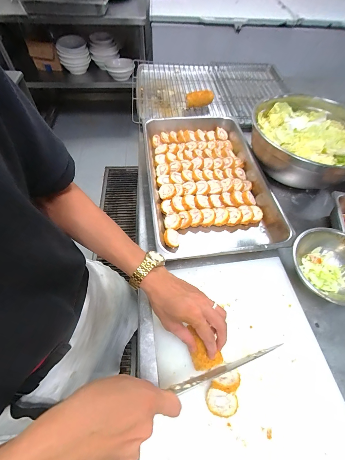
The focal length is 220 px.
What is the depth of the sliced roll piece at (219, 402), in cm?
35.7
